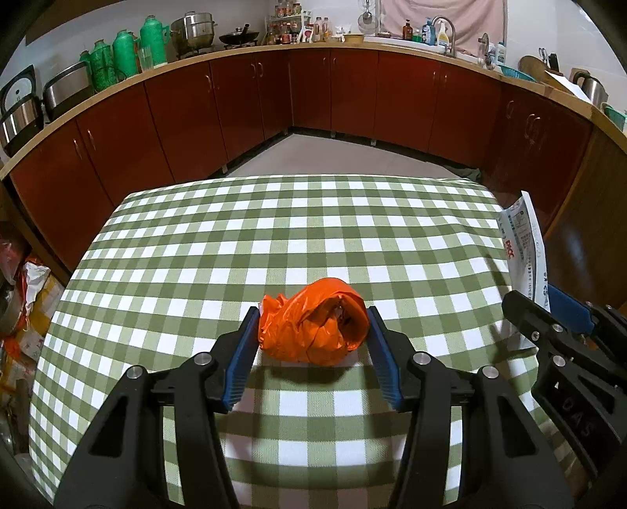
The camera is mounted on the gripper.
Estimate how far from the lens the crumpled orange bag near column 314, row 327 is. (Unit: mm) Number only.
96
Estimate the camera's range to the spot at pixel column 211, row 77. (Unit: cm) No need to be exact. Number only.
92
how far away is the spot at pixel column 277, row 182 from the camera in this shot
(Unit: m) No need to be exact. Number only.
0.25
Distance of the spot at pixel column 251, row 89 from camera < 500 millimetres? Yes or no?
no
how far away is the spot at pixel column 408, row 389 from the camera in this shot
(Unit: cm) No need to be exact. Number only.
6
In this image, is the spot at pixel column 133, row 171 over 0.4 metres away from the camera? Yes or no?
yes
